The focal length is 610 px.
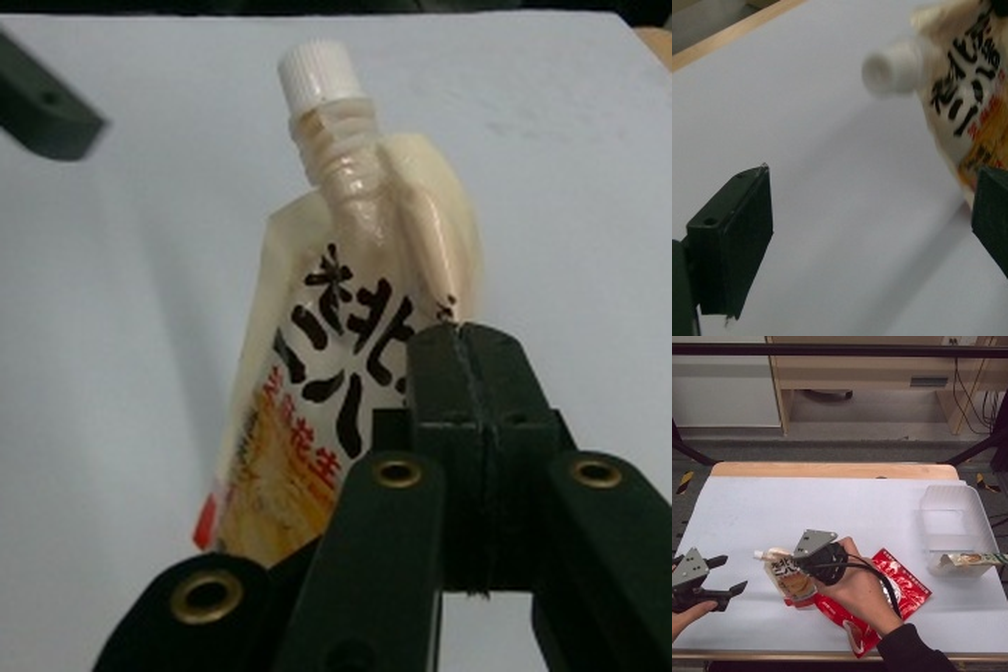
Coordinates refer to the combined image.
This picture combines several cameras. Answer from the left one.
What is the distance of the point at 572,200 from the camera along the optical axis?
1.111ft

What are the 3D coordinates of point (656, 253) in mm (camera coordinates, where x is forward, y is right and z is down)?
(324, 181, -47)

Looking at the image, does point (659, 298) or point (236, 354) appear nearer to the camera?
point (236, 354)

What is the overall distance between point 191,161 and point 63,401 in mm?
140

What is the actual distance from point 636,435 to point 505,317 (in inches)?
3.14

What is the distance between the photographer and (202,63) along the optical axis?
359 mm

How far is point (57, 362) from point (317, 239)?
16.1 cm

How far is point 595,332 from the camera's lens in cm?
28.7

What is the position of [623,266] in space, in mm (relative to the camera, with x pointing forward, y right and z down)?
(314, 156, -37)

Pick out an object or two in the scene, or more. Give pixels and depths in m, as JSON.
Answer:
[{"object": "pouch", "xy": [323, 348], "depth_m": 0.128}]

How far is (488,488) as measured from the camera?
3.02 inches

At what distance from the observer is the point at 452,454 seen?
7.7 centimetres

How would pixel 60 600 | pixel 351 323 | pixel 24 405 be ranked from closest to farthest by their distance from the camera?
pixel 351 323, pixel 60 600, pixel 24 405

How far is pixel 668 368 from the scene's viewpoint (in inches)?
11.04

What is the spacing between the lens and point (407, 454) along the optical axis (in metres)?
0.073

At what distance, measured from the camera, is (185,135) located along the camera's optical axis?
0.325 meters

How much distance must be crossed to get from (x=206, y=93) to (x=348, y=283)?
0.268m

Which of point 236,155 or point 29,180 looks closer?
point 29,180
